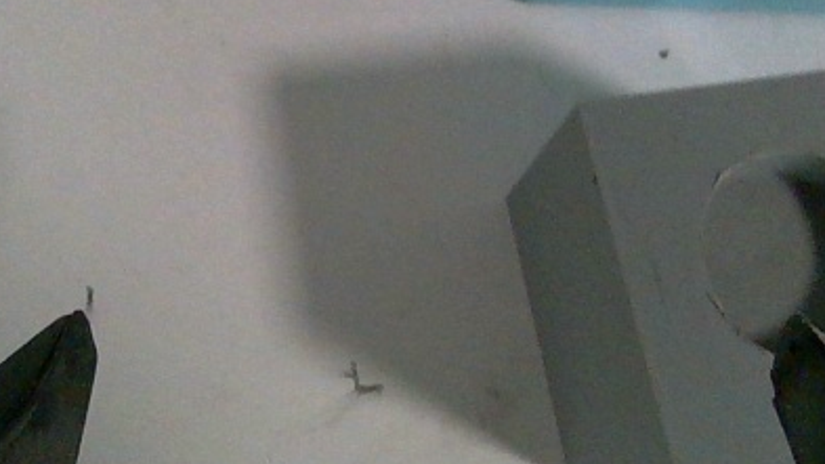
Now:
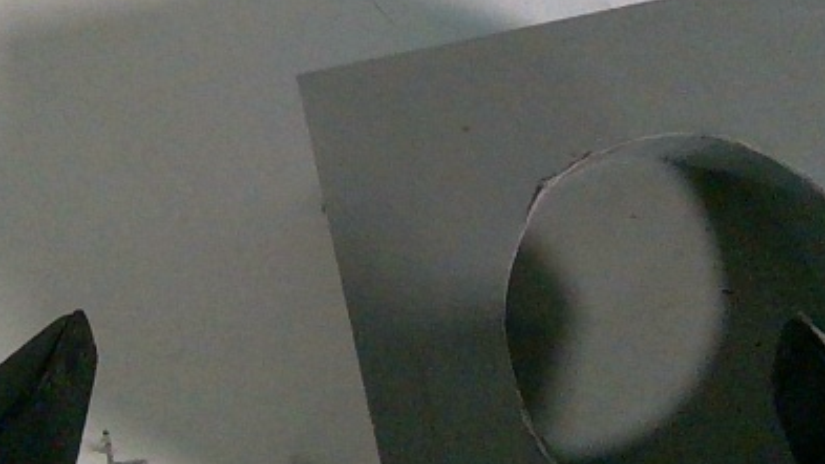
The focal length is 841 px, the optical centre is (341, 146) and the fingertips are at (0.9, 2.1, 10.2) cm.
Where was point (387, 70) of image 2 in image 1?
[628, 106]
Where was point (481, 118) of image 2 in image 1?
[684, 133]
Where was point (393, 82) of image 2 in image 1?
[632, 113]
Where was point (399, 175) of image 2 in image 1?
[638, 165]
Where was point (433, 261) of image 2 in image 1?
[660, 215]
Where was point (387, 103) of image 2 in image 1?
[629, 124]
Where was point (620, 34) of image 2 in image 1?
[761, 92]
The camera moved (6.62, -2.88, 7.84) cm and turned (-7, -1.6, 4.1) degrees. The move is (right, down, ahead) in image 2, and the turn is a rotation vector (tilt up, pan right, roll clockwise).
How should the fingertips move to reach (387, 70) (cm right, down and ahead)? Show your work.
In image 1: (628, 106)
Lens distortion: small
With the camera's turn undone = (628, 106) rotated by (7, 1.6, -4.1) degrees = (652, -21)
Disparity in x = 652 - 387 = 265 px
Pixels from centre = 652 - 341 = 311 px
Depth = (focal length * move right - pixels from centre * move ahead) / disparity = (841 * 6.62 - 311 * 7.84) / 265 = (5567.42 - 2438.24) / 265 = 3129.18 / 265 = 11.8 cm
Right of the camera = (x - centre x) * depth / focal length = (387 - 341) * 11.8 / 841 = 0.6 cm
Down from the camera = (y - centre y) * depth / focal length = (70 - 146) * 11.8 / 841 = -1.1 cm
Offset = (right, down, depth) - fingertips = (0.6, -1.1, 11.8) - (0.9, 2.1, 10.2) = (-0.3, -3.2, 1.6) cm
Would the fingertips close on that exact spot? no
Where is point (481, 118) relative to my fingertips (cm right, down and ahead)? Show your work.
In image 1: (684, 133)
Lens distortion: small
With the camera's turn undone = (684, 133) rotated by (7, 1.6, -4.1) degrees = (710, 3)
Disparity in x = 710 - 481 = 229 px
Pixels from centre = 710 - 341 = 369 px
Depth = (focal length * move right - pixels from centre * move ahead) / disparity = (841 * 6.62 - 369 * 7.84) / 229 = (5567.42 - 2892.96) / 229 = 2674.46 / 229 = 11.7 cm
Right of the camera = (x - centre x) * depth / focal length = (481 - 341) * 11.7 / 841 = 1.9 cm
Down from the camera = (y - centre y) * depth / focal length = (118 - 146) * 11.7 / 841 = -0.4 cm
Offset = (right, down, depth) - fingertips = (1.9, -0.4, 11.7) - (0.9, 2.1, 10.2) = (1.0, -2.5, 1.5) cm
Would the fingertips close on that exact spot? no
